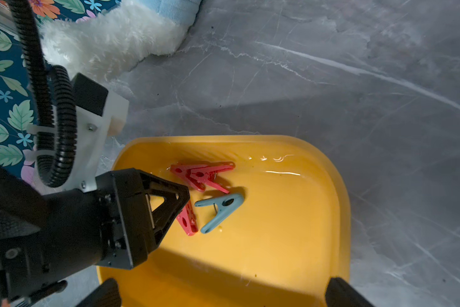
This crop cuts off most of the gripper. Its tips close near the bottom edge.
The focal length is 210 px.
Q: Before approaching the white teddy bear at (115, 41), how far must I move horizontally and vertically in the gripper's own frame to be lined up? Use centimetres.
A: 12 centimetres to the left and 10 centimetres up
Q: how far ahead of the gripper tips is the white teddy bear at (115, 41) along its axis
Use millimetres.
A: 208 millimetres
